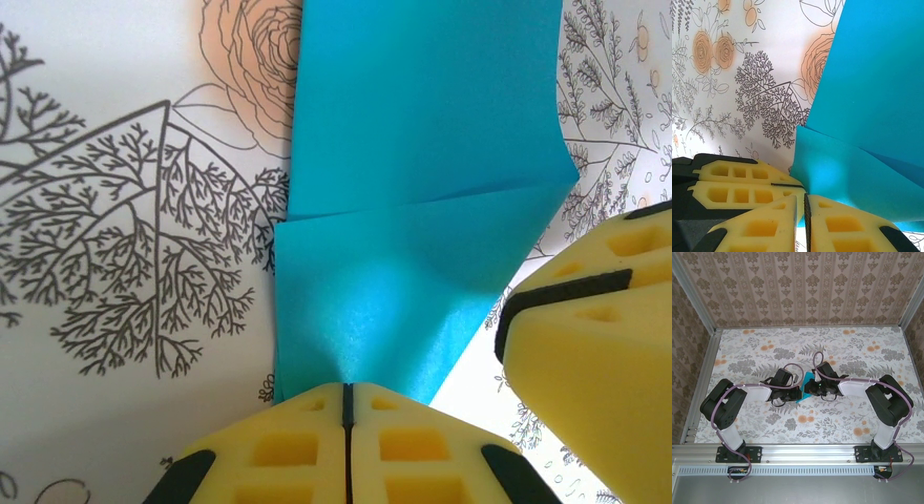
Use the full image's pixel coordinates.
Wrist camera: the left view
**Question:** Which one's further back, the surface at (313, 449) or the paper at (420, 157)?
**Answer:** the paper at (420, 157)

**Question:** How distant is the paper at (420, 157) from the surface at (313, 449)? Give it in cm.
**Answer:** 6.9 cm

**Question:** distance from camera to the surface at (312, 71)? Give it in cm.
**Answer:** 8.3 cm

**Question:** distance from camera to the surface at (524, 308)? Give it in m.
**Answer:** 0.074 m

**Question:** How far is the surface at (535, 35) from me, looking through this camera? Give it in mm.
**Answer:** 122 mm

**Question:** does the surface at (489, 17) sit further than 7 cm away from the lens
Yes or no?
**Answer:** yes

